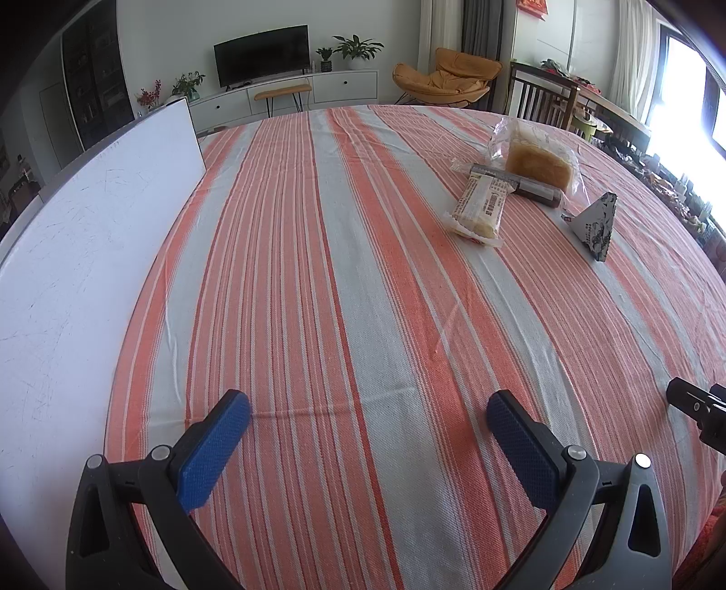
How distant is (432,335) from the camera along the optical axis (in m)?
0.132

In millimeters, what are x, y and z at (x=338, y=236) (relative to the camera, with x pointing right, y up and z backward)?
(-18, 49, -175)

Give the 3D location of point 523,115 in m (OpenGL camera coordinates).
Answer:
(1.248, 1.563, -1.546)

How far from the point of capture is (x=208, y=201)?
214 mm

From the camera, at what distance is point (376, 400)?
0.372 feet

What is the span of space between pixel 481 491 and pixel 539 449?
0.038m

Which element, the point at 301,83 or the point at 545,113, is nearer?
the point at 545,113

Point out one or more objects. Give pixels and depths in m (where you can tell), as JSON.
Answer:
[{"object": "long wrapped pastry", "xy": [481, 210], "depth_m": 0.170}, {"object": "striped tablecloth", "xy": [363, 282], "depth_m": 0.151}, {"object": "dark thin bar", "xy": [536, 187], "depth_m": 0.205}, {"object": "white board", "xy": [82, 254]}, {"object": "bagged bread", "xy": [538, 161], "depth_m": 0.202}]

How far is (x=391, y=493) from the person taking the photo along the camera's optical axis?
0.090m

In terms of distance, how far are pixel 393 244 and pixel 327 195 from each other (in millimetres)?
78

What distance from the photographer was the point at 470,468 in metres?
0.095

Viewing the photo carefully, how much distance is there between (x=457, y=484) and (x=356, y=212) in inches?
6.95

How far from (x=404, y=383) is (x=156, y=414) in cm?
12.4

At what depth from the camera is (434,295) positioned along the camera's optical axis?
147mm

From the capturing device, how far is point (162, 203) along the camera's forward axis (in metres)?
0.175

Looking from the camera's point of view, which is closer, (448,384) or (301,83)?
(448,384)

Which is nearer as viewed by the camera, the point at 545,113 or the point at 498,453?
the point at 498,453

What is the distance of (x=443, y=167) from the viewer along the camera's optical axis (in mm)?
243
